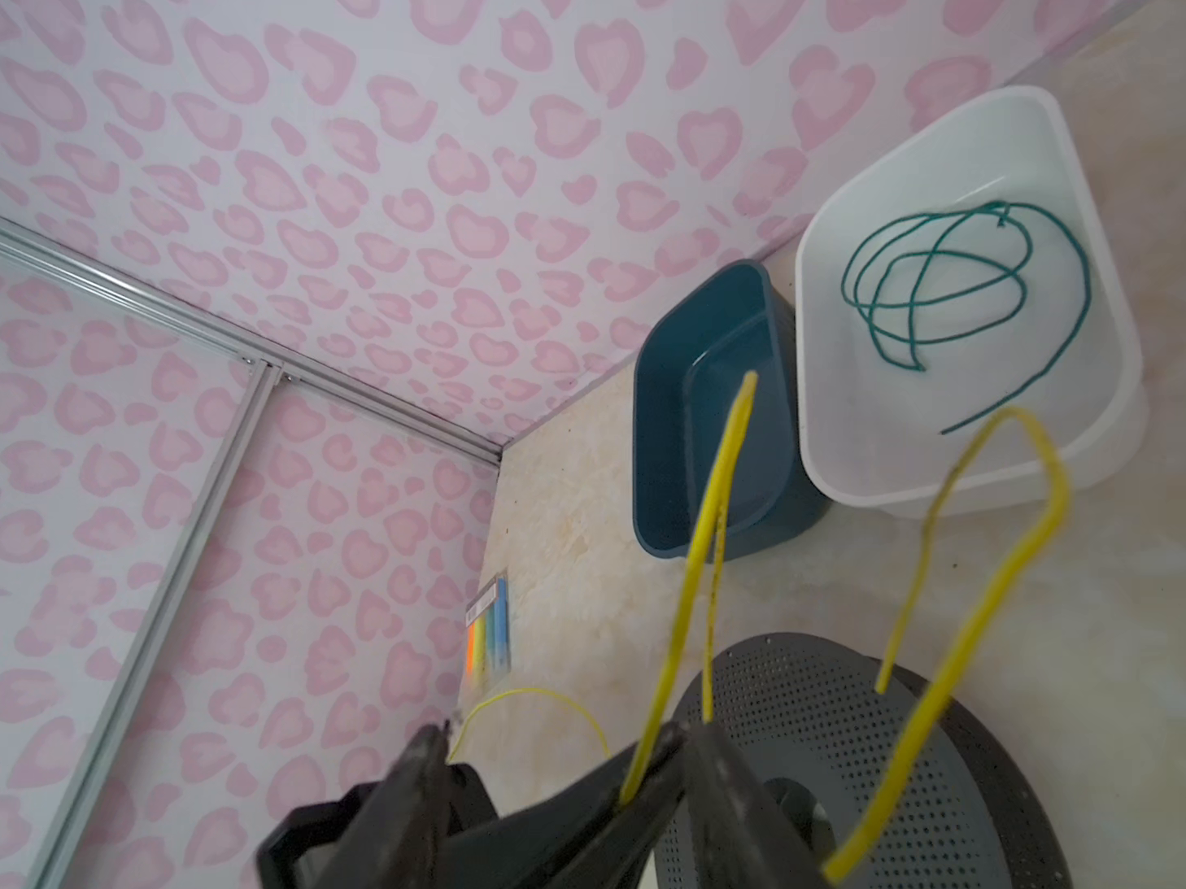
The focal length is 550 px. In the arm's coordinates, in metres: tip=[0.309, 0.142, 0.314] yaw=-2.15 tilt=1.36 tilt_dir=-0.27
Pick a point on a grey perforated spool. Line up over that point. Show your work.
Grey perforated spool: pixel (804, 713)
Spot straight below the gripper: (1160, 867)
Offset right in the picture: about -0.097 m
Offset up in the picture: about 0.070 m
Picture right, in the arm's axes = (cos(yaw), sin(yaw)) = (cos(-2.15), sin(-2.15)) = (-0.547, -0.837)
Picture up, in the arm's axes = (-sin(yaw), cos(yaw)) = (0.837, -0.547)
Move = offset right * picture right + offset up * picture up = -0.097 * (-0.547, -0.837) + 0.070 * (0.837, -0.547) = (0.112, 0.043) m
New position = tip + move = (0.309, 0.142) + (0.112, 0.043) = (0.421, 0.185) m
Distance to move = sqrt(0.112^2 + 0.043^2) = 0.120 m
Lined up before the move (within 0.02 m)? 0.120 >= 0.02, so no
